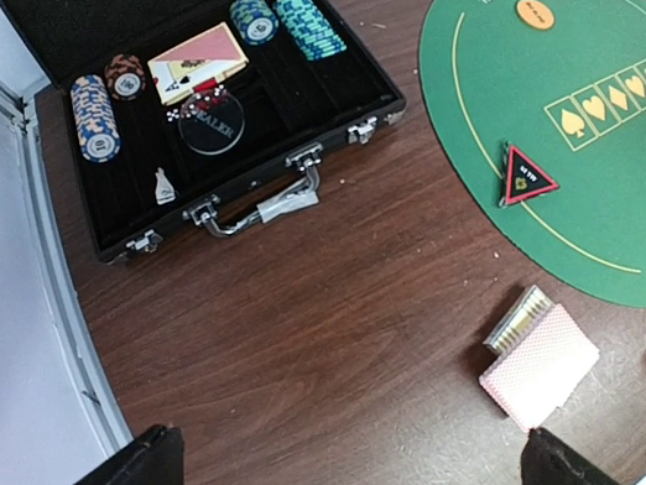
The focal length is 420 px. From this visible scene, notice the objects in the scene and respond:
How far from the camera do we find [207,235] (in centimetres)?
36.2

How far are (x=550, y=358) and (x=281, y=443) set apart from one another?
23.1 centimetres

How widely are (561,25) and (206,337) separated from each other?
0.527 meters

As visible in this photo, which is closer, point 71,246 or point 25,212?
point 71,246

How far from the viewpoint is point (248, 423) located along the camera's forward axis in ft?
1.063

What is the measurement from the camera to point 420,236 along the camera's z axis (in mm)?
354

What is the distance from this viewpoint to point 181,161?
34.8 centimetres

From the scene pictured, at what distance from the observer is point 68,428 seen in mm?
335

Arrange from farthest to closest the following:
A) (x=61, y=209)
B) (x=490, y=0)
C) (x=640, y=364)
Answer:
1. (x=490, y=0)
2. (x=61, y=209)
3. (x=640, y=364)

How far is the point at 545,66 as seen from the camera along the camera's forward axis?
390 mm

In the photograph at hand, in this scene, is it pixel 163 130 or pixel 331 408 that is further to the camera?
pixel 163 130

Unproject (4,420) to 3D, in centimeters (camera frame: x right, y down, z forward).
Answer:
(-26.6, 14.6, 25.5)

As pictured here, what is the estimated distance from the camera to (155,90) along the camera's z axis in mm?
378

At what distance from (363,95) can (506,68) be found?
0.570 ft

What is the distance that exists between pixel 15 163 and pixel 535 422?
0.636 meters

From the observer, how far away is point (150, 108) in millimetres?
381

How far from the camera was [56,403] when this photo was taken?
1.107 feet

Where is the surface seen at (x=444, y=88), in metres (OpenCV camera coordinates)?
(0.121, -0.155, 0.386)

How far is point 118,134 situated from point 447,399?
15.12 inches

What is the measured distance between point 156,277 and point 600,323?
16.36 inches

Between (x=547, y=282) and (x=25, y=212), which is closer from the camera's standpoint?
(x=547, y=282)

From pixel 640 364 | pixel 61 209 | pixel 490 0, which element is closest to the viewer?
pixel 640 364

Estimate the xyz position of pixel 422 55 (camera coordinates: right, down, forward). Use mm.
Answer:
(102, -196, 396)
